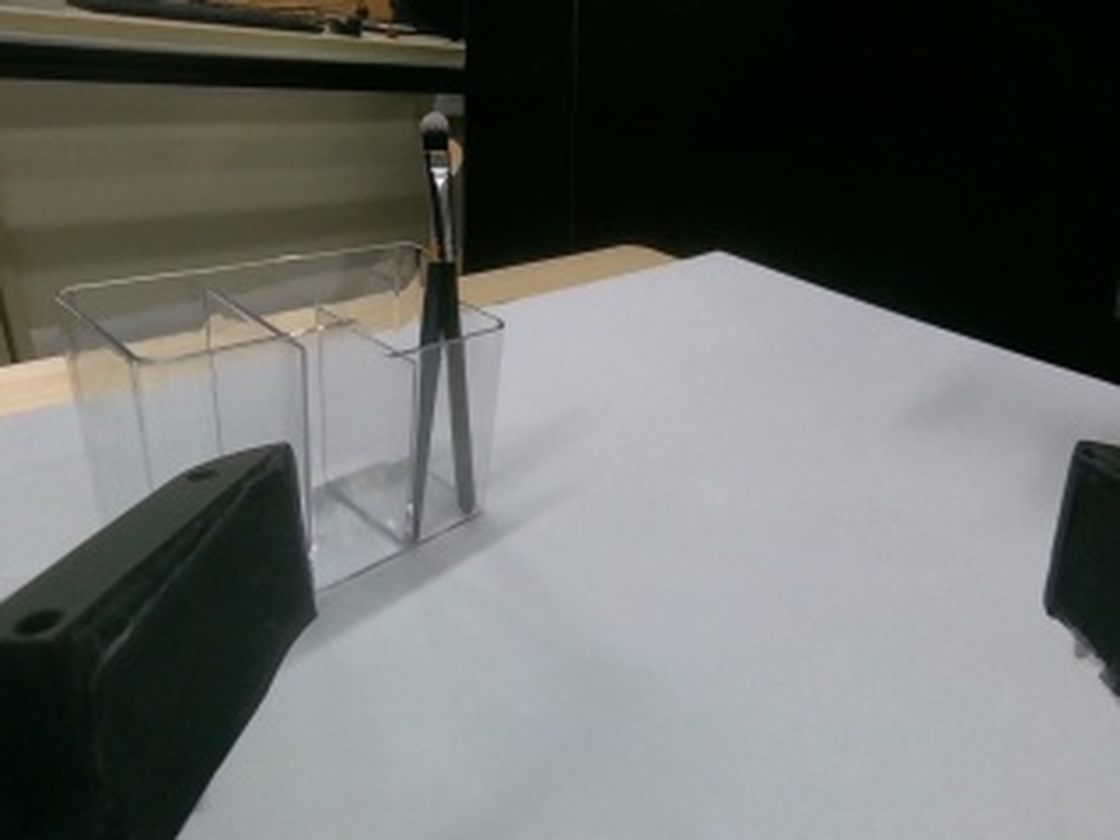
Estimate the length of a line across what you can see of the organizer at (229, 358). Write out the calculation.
Physical span ≈ 13.2 cm
Opposite edges: (88, 451), (494, 396)
Span in pixels = √((494 − 88)² + (451 − 396)²) = 410 px
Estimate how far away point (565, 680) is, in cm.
25.1
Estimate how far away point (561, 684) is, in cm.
24.9
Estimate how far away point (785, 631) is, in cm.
28.7
